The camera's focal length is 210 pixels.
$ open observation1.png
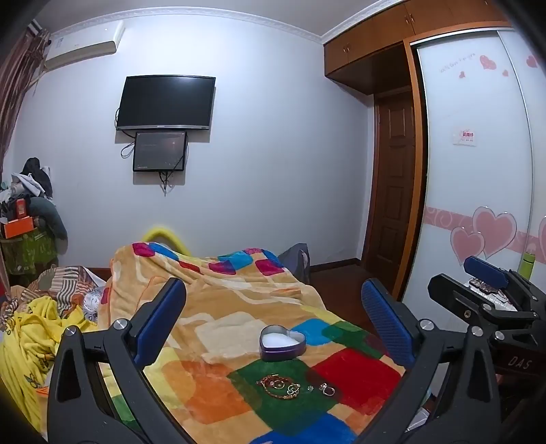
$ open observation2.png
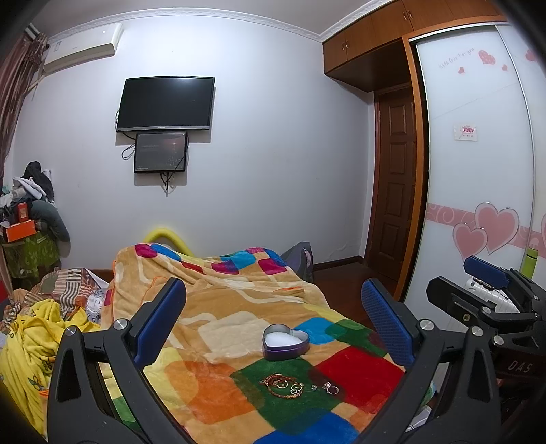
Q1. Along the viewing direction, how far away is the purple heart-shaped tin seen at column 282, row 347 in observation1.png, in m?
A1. 0.36 m

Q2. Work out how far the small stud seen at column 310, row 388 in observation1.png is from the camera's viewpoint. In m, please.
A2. 0.27 m

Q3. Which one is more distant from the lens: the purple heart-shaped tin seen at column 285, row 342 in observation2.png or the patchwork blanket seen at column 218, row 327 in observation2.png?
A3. The patchwork blanket

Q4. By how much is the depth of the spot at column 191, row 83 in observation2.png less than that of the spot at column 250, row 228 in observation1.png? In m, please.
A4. 0.51 m

